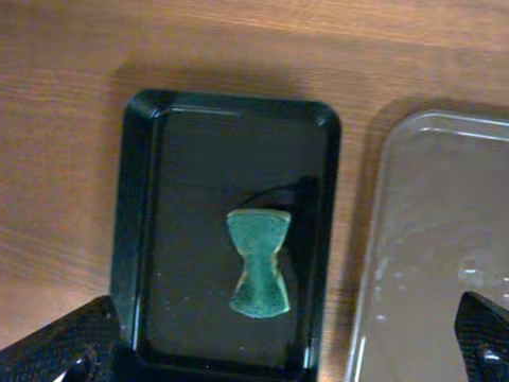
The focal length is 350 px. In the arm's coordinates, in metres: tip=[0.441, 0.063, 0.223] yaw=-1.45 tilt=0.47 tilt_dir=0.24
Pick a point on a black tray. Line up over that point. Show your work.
Black tray: pixel (223, 153)
Where the gripper would land: (303, 230)
Error right in the image ≈ -0.078 m
Error up in the image ≈ 0.073 m
Image right, in the arm's axes = (cos(yaw), sin(yaw)) = (cos(-1.45), sin(-1.45)) = (0.121, -0.993)
Image up, in the arm's axes = (-sin(yaw), cos(yaw)) = (0.993, 0.121)
Move = error right × image right + error up × image up = -0.078 × (0.121, -0.993) + 0.073 × (0.993, 0.121) = (0.063, 0.086) m
New position = tip + move = (0.441, 0.063) + (0.063, 0.086) = (0.504, 0.149) m
Length of the move = √(0.063² + 0.086²) = 0.107 m
Lined up to begin with (within 0.02 m)? 0.107 ≥ 0.02, so no
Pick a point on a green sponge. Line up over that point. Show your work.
Green sponge: pixel (259, 226)
Where the gripper would land: (303, 230)
Error right in the image ≈ -0.038 m
Error up in the image ≈ 0.007 m
Image right, in the arm's axes = (cos(yaw), sin(yaw)) = (cos(-1.45), sin(-1.45)) = (0.121, -0.993)
Image up, in the arm's axes = (-sin(yaw), cos(yaw)) = (0.993, 0.121)
Move = error right × image right + error up × image up = -0.038 × (0.121, -0.993) + 0.007 × (0.993, 0.121) = (0.002, 0.039) m
New position = tip + move = (0.441, 0.063) + (0.002, 0.039) = (0.443, 0.102) m
Length of the move = √(0.002² + 0.039²) = 0.039 m
Lined up to begin with (within 0.02 m)? 0.039 ≥ 0.02, so no
